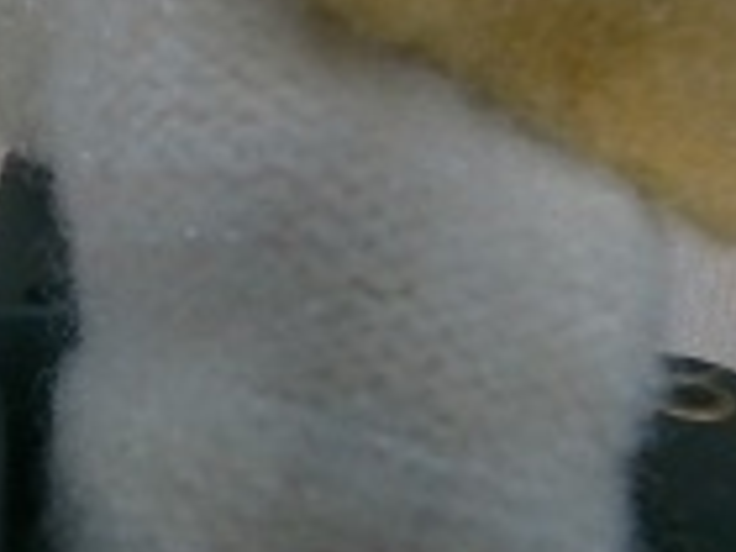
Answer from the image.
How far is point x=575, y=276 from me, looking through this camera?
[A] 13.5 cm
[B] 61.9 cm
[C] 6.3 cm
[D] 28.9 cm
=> C
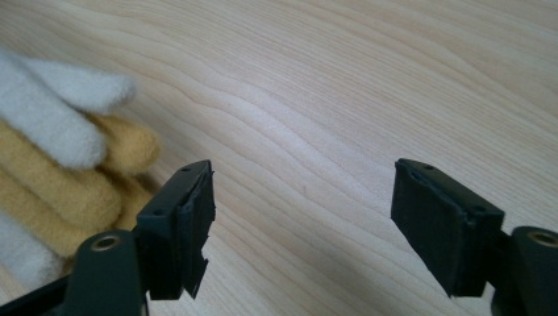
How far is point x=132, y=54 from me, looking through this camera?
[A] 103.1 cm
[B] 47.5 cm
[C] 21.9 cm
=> C
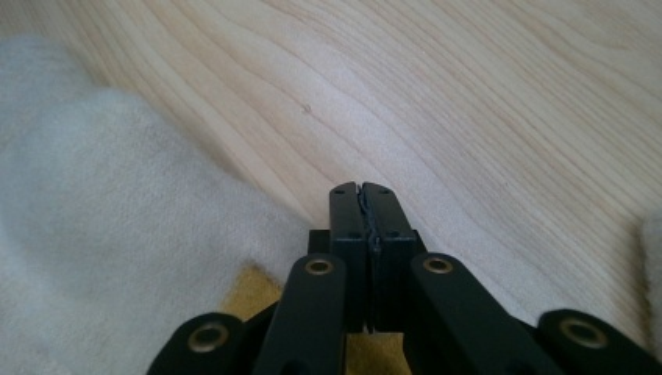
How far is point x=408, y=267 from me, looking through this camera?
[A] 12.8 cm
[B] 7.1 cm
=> B
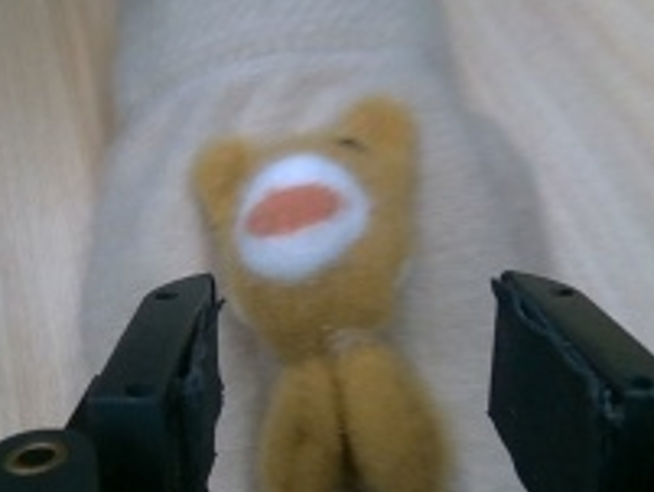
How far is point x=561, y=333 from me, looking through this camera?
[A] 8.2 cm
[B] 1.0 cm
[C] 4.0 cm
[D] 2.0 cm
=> A
